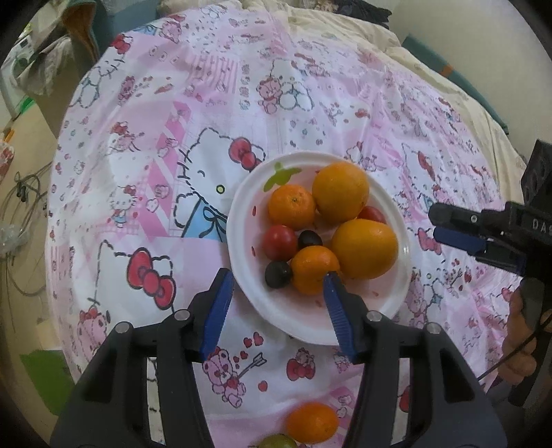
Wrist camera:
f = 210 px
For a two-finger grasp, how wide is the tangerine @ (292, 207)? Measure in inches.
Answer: About 1.7 inches
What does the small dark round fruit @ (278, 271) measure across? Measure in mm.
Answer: About 22 millimeters
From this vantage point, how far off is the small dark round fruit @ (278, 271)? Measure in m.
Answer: About 0.164 meters
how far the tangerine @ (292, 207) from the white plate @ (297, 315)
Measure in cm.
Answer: About 9.3 centimeters
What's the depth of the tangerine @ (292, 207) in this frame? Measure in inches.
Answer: About 7.3 inches
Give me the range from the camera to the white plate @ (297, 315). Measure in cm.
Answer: About 16.6 centimeters
